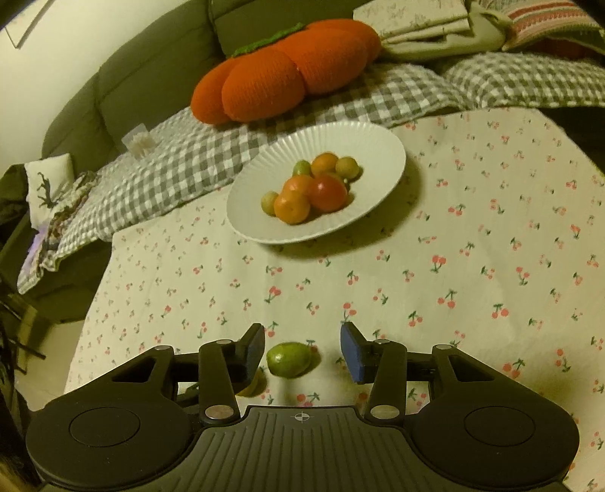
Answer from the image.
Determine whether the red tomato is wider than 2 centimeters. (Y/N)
Y.
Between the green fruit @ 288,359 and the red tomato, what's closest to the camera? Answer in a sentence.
Between the green fruit @ 288,359 and the red tomato, the one that comes first in depth is the green fruit.
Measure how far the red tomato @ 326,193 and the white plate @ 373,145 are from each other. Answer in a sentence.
The distance of the red tomato @ 326,193 from the white plate @ 373,145 is about 9.9 centimeters.
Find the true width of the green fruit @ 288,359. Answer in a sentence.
The green fruit @ 288,359 has a width of 3.3 centimeters.
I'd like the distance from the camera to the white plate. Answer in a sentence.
The depth of the white plate is 30.6 centimeters.
